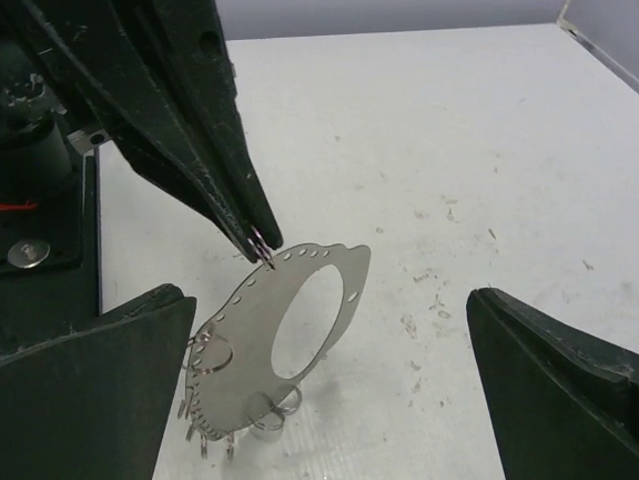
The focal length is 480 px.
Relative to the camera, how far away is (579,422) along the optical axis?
8.3 centimetres

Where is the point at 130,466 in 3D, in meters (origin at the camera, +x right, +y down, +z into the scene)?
(-0.042, 0.050, 0.109)

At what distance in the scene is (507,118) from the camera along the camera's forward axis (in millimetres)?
590

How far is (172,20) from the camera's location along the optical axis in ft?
0.513

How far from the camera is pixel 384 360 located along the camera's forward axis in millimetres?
360

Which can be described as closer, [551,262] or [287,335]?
[287,335]

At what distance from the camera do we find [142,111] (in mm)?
162

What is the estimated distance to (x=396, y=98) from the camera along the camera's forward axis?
59.5cm

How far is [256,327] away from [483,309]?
12.0 cm

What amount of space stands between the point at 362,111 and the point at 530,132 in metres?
0.207

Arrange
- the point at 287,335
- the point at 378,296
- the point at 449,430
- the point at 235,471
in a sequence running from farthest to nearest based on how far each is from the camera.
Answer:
the point at 378,296
the point at 287,335
the point at 449,430
the point at 235,471

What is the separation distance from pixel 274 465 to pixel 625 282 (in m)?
0.349

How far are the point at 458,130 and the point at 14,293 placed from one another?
18.58 inches

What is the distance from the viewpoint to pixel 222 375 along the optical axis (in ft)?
0.751

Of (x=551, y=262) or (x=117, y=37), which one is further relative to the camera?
(x=551, y=262)

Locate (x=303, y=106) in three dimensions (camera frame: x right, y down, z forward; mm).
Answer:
(-18, -157, 567)

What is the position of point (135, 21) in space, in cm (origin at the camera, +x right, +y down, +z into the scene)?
(-6.0, -7.1, 15.8)

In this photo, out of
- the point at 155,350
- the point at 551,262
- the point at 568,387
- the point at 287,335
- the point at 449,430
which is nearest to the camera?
the point at 568,387

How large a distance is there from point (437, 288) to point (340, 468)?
0.557 feet

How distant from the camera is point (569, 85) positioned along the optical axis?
25.94 inches

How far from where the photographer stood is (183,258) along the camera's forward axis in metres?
0.410

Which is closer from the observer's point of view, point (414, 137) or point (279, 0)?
point (414, 137)

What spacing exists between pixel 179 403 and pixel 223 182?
20.7cm
